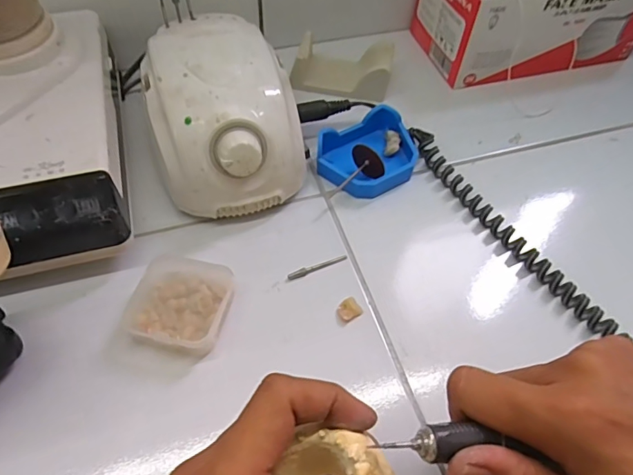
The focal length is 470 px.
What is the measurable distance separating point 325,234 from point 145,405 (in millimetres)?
161

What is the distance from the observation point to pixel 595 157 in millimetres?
529

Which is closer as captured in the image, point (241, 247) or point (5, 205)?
point (5, 205)

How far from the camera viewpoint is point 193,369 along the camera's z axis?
0.938 feet

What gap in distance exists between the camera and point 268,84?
326 millimetres

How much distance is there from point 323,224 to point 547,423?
198mm

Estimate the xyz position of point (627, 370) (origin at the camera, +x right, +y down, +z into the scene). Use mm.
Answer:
(138, 59, 210)

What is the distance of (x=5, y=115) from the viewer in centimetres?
30.4

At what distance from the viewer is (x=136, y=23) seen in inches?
17.42

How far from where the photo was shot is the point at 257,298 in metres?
0.311

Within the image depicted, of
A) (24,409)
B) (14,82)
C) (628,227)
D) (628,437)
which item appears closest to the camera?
(628,437)

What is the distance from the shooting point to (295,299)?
0.314 meters

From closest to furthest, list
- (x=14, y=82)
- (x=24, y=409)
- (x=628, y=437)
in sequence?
(x=628, y=437) → (x=24, y=409) → (x=14, y=82)

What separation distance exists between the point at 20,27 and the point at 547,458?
0.381 meters

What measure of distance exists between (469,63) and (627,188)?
24.3 cm

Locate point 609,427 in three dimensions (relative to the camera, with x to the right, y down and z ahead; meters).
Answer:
(0.116, 0.075, 0.188)

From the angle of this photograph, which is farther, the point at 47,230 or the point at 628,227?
the point at 628,227

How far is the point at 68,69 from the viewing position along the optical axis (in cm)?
33.2

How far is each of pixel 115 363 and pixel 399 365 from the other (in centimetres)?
17.2

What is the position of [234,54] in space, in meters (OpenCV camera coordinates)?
(-0.057, -0.128, 0.330)

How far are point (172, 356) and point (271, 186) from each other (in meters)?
0.129

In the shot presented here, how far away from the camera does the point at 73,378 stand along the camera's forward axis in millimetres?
279

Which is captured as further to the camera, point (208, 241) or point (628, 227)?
point (628, 227)
